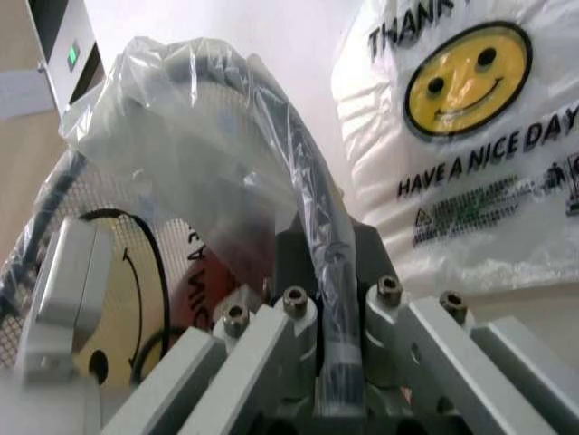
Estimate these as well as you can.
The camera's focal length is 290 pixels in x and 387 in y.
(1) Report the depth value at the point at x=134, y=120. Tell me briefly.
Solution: The depth of the point at x=134, y=120 is 151 mm.
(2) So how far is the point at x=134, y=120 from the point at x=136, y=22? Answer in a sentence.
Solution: Going straight from the point at x=134, y=120 to the point at x=136, y=22 covers 714 mm.
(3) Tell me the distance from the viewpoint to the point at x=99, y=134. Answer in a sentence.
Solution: The picture puts the point at x=99, y=134 at a depth of 159 mm.
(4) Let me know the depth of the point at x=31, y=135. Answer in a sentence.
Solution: The distance between the lens and the point at x=31, y=135 is 1553 mm.
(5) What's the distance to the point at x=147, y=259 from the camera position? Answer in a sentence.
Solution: The camera sees the point at x=147, y=259 at a depth of 207 mm.
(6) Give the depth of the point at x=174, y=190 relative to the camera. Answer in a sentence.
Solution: From where the picture was taken, the point at x=174, y=190 is about 168 mm away.
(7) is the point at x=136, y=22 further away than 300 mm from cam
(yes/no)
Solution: yes
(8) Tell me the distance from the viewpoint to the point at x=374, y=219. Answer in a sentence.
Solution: The picture puts the point at x=374, y=219 at a depth of 414 mm.
